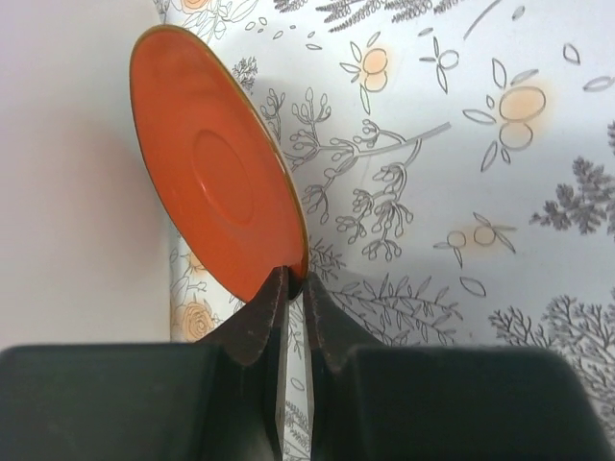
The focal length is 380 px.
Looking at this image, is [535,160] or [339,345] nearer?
[339,345]

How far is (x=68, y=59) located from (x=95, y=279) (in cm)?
9.8

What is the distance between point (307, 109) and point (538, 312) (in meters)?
0.119

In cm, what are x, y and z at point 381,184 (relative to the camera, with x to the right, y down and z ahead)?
(3.2, -1.9, 14.7)

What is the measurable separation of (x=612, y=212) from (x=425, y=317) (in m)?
0.064

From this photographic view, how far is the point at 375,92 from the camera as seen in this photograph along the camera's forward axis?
149 mm

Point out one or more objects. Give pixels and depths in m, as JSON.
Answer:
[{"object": "orange-red plate", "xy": [216, 178], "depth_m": 0.164}]

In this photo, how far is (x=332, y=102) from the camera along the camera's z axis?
0.161m

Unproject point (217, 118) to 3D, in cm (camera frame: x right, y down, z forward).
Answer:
(-3.1, -4.4, 14.2)

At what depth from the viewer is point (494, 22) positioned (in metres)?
0.124

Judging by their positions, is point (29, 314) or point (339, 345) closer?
point (339, 345)

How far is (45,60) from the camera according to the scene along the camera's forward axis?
6.11 inches

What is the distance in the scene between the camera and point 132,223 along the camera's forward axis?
0.619ft

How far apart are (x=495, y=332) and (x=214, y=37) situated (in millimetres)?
199

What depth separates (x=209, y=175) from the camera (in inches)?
6.57

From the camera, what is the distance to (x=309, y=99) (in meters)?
0.168

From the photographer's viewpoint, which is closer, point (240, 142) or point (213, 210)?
point (240, 142)

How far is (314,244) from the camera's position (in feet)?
0.545
